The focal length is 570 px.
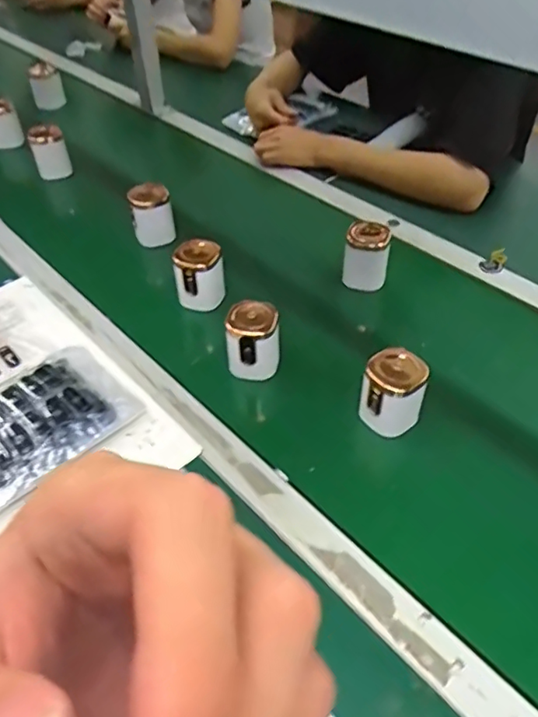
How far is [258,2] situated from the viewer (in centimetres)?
149.7

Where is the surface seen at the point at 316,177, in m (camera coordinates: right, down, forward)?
(0.080, -0.309, 0.972)

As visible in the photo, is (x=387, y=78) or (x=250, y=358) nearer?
(x=250, y=358)

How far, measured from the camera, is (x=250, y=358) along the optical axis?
2.032 ft

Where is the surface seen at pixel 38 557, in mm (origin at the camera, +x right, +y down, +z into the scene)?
(-51, 44, 125)

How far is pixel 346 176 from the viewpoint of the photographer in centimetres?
95.6

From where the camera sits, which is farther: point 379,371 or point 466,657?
point 379,371

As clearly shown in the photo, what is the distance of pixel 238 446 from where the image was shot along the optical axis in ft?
1.909

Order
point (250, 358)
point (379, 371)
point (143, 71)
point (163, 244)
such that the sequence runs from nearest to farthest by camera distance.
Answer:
point (379, 371), point (250, 358), point (163, 244), point (143, 71)

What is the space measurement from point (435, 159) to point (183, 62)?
0.633 meters

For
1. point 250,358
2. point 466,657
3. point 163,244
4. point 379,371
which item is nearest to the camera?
point 466,657

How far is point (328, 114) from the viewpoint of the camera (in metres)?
1.137

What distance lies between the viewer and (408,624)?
17.71 inches

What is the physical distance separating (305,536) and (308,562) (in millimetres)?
23

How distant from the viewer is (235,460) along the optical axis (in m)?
0.570

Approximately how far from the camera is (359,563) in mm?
488

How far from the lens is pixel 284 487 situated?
1.812ft

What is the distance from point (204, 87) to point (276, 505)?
3.390ft

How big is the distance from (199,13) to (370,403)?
1304 millimetres

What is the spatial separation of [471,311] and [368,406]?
273mm

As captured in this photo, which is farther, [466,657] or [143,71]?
[143,71]

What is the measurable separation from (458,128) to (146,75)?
596 millimetres

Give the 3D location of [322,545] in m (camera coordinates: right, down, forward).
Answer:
(0.047, 0.164, 0.499)
